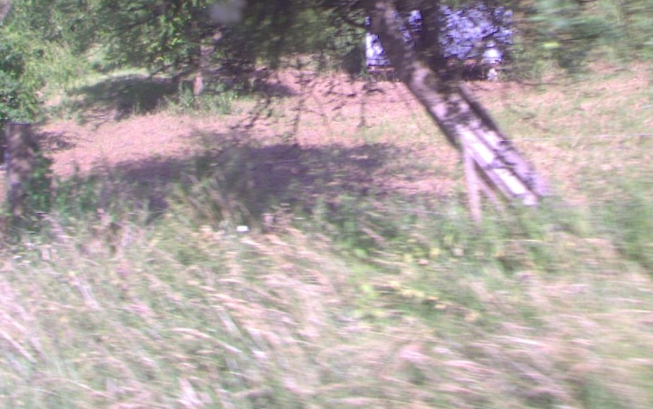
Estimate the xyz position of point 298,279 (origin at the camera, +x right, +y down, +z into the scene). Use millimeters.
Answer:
(-186, 505, 5394)

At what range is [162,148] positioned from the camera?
19.2m

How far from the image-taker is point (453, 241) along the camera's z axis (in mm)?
5645

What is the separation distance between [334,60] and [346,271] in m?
5.11

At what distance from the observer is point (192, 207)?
23.3 feet

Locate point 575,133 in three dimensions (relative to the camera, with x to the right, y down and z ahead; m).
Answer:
(4.89, -1.33, 14.21)

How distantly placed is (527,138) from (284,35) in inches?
371

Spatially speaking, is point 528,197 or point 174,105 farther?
point 174,105

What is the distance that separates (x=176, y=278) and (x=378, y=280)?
1746 mm

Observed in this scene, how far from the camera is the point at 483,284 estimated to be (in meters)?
5.17

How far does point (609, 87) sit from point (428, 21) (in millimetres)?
14089

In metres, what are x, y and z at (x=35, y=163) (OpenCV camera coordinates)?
(-3.05, -0.43, 8.34)

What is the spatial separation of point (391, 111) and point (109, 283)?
15858 mm

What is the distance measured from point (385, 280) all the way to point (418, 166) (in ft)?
27.4

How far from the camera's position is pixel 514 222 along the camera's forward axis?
18.1ft

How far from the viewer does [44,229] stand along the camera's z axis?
7737 mm

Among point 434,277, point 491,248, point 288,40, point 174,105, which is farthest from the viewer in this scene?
point 174,105

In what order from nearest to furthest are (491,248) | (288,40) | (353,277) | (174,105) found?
1. (353,277)
2. (491,248)
3. (288,40)
4. (174,105)

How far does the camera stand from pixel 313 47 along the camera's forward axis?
249 inches

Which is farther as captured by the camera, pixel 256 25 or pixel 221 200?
pixel 221 200

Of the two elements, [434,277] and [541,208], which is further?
[541,208]

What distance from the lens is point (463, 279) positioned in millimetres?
4940

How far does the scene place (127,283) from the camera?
217 inches
